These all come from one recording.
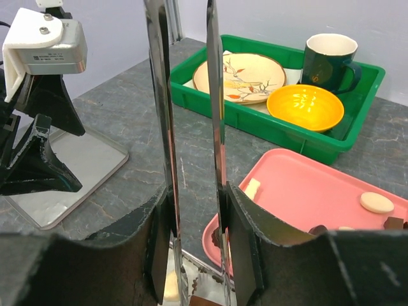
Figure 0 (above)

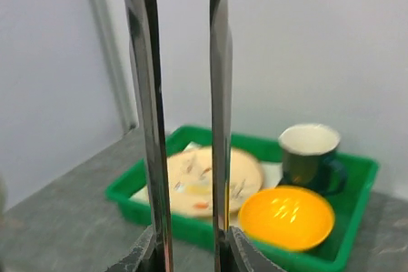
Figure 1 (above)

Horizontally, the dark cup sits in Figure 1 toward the right.
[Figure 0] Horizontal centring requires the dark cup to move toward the left.
